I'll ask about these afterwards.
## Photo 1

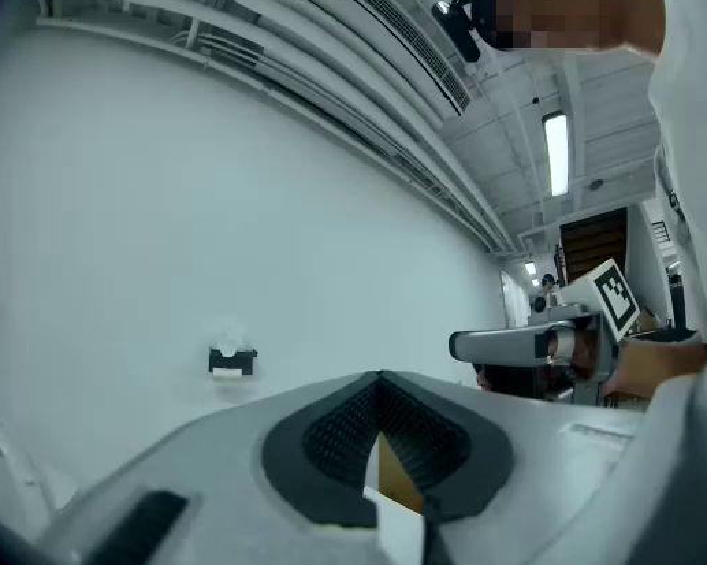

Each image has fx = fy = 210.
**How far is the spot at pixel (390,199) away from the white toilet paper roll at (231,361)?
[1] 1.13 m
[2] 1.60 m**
2

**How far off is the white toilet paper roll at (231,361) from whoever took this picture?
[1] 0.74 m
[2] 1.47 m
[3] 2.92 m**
1

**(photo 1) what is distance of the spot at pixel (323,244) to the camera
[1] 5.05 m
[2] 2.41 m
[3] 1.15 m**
3

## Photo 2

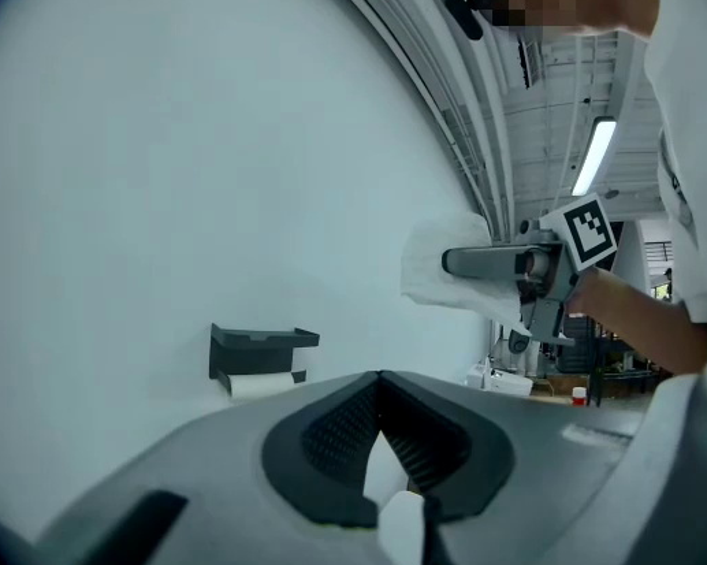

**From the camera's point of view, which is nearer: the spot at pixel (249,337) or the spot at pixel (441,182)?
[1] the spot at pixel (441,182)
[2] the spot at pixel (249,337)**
2

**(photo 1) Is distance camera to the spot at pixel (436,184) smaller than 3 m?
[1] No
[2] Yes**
2

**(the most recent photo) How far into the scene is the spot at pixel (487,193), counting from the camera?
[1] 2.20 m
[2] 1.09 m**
1

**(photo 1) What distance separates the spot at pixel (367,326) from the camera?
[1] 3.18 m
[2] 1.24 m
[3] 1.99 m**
2

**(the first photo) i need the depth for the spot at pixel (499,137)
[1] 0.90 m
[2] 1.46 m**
2

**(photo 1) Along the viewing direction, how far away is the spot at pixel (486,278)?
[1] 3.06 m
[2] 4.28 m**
1

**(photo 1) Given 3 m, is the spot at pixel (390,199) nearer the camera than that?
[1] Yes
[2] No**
1

